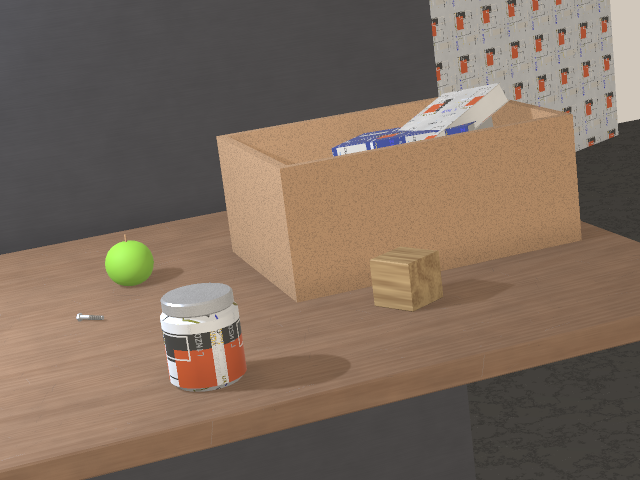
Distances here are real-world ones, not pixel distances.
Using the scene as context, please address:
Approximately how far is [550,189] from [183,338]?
1.951 feet

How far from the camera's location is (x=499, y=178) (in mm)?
1693

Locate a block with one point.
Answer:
(406, 278)

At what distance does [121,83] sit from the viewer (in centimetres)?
207.3

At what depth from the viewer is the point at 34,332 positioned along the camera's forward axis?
1647 millimetres

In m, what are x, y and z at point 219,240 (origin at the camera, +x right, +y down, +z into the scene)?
(-0.151, 0.001, 1.985)

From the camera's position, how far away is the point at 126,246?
1777 millimetres

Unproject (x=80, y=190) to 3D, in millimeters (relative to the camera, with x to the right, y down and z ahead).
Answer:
(-378, -78, 2086)

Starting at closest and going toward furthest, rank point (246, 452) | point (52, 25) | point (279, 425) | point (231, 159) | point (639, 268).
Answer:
point (279, 425) → point (639, 268) → point (231, 159) → point (52, 25) → point (246, 452)

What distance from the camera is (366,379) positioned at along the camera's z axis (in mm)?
1353

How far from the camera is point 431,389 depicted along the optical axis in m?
1.374

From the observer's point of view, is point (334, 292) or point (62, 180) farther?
point (62, 180)

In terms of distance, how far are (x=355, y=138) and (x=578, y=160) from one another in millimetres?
4555

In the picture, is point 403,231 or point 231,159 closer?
point 403,231

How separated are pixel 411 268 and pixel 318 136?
0.428 m

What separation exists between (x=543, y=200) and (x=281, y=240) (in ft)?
1.149

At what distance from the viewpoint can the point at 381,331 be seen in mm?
1492

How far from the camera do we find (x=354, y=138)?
185.8 cm
